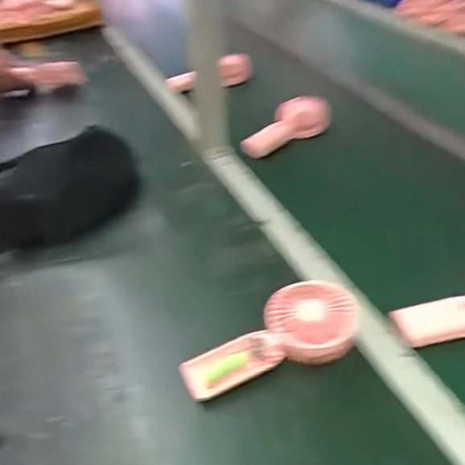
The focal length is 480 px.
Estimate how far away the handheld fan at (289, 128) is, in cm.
87.5
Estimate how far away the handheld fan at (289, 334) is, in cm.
50.2
